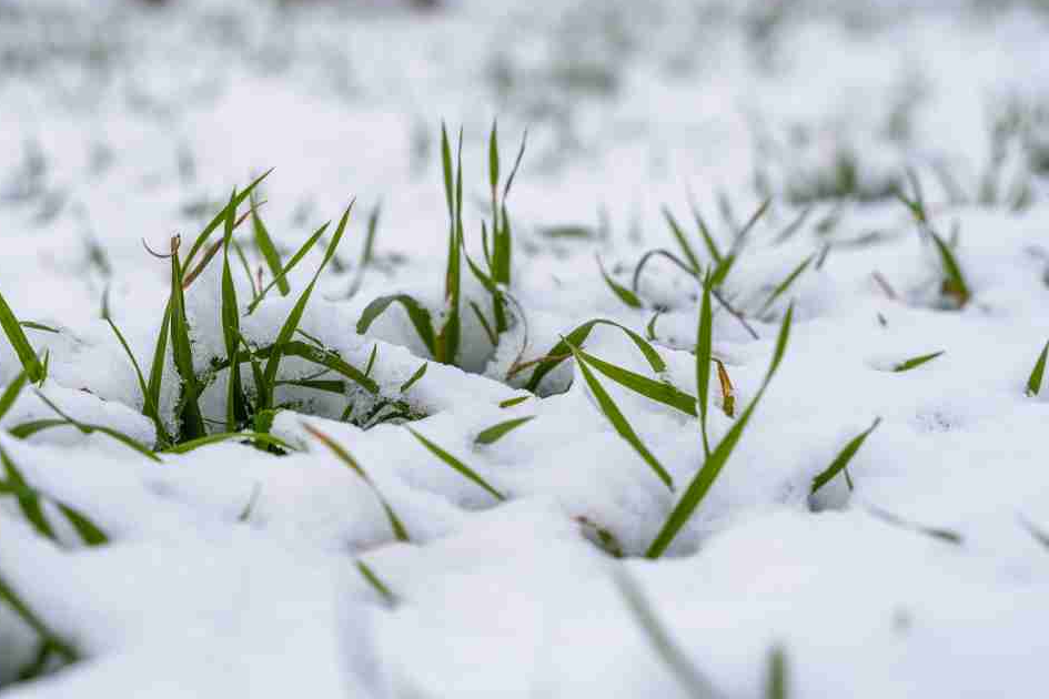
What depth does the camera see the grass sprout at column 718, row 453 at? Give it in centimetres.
39.0
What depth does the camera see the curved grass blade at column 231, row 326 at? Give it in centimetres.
46.7
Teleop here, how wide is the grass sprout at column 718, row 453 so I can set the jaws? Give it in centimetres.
0.4
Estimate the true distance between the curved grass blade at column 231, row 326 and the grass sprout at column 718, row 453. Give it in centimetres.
17.1
